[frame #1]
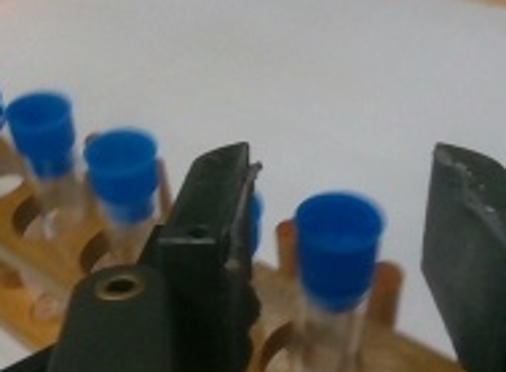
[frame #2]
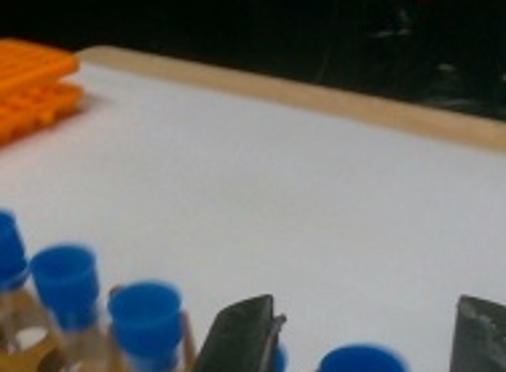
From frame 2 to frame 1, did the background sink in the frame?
No.
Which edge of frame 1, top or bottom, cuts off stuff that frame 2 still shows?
Top.
